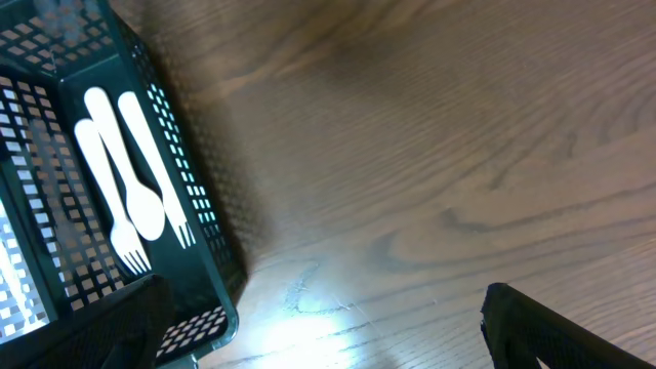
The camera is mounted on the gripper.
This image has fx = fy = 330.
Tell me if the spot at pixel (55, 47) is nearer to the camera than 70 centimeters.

yes

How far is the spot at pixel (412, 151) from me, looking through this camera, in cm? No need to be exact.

31 centimeters or so.

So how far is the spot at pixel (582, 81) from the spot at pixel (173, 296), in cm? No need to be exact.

Estimated: 44 centimeters.

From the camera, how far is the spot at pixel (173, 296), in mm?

314 millimeters, roughly.

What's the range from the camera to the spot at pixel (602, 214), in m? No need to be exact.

0.31 meters or so.

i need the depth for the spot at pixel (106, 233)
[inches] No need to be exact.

I'd say 12 inches.

